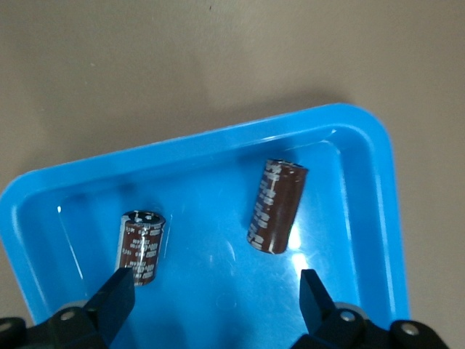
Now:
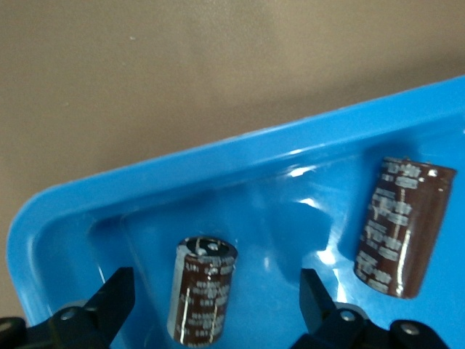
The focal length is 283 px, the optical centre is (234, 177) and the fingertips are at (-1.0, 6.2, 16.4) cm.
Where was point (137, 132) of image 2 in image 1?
[96, 133]
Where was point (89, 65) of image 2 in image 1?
[60, 82]
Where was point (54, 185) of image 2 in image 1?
[32, 170]
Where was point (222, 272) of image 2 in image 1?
[151, 234]
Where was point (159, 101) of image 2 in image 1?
[112, 111]
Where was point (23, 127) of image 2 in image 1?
[8, 125]
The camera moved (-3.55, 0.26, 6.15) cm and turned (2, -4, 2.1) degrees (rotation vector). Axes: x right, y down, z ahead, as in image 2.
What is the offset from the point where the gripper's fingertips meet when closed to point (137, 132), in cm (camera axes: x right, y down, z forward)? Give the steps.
Match in image 1: (96, 133)
Lens distortion: small, but the point shifts too little to triangulate reliably
Depth by eye: about 14.8 cm
Right of the camera = (x - centre x) * depth / focal length = (137 - 234) * 14.8 / 283 = -5.1 cm
Down from the camera = (y - centre y) * depth / focal length = (132 - 177) * 14.8 / 283 = -2.4 cm
Offset = (right, down, depth) - fingertips = (-5.1, -2.4, 14.8) - (-1.0, 6.2, 16.4) = (-4.1, -8.6, -1.6) cm
Between the fingers? no
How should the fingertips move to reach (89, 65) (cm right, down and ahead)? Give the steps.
Match in image 1: (60, 82)
Lens distortion: small
With the camera's turn undone = (60, 82) rotated by (-2, 4, -2.1) degrees = (85, 102)
Parallax in y = 102 - 65 = 37 px
Pixels from centre = 102 - 177 = -75 px
Depth = (focal length * move down - pixels from centre * move ahead) / parallax = (283 * 0.26 - (-75) * 6.15) / 37 = (73.58 - (-461.25)) / 37 = 534.83 / 37 = 14.5 cm
Right of the camera: about -7.6 cm
Down from the camera: about -5.8 cm
Offset = (right, down, depth) - fingertips = (-7.6, -5.8, 14.5) - (-1.0, 6.2, 16.4) = (-6.6, -12.0, -1.9) cm
Between the fingers? no
